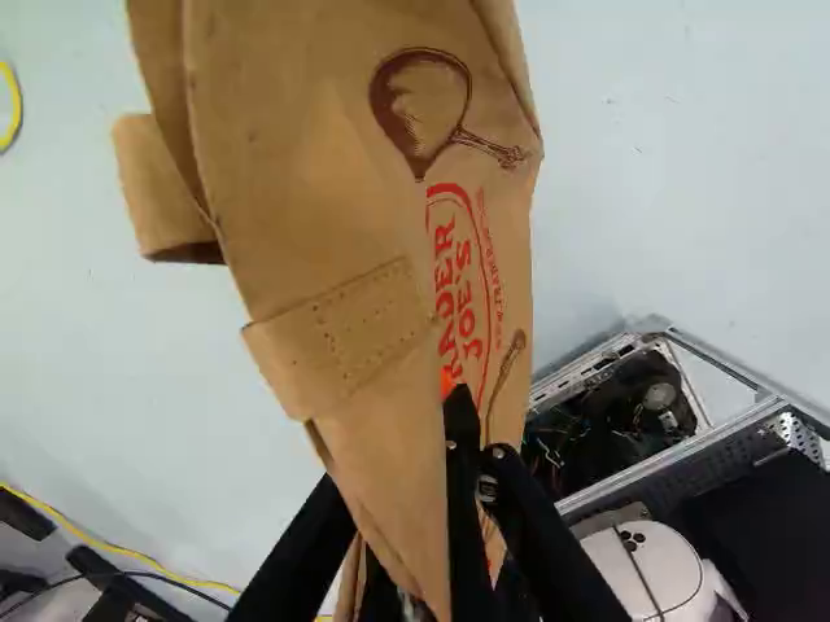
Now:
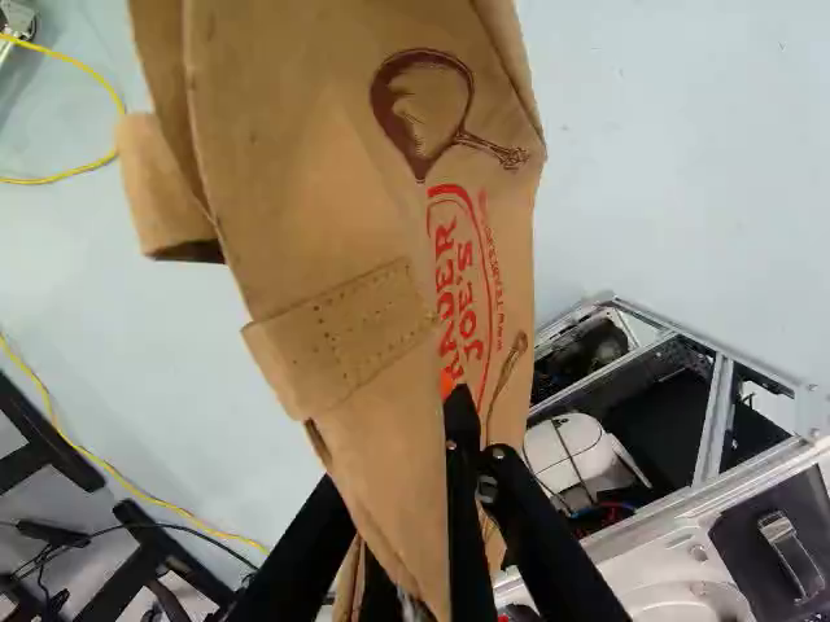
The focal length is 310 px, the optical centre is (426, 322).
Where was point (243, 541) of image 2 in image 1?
[217, 586]
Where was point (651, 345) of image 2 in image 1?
[749, 418]
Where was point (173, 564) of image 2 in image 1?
[142, 611]
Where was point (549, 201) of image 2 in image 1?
[585, 200]
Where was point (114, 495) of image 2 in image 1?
[66, 542]
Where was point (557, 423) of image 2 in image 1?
[628, 541]
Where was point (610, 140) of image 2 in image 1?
[668, 120]
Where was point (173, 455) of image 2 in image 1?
[125, 502]
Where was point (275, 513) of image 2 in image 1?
[252, 560]
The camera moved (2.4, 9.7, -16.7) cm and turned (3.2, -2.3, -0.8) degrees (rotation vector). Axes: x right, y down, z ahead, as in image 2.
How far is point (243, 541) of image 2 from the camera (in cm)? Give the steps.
In image 1: (217, 586)
Lens distortion: too large to triangulate
Estimated depth: about 111.6 cm
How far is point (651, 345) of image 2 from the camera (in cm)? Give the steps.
In image 1: (749, 418)
Lens distortion: too large to triangulate
Estimated depth: about 48.6 cm
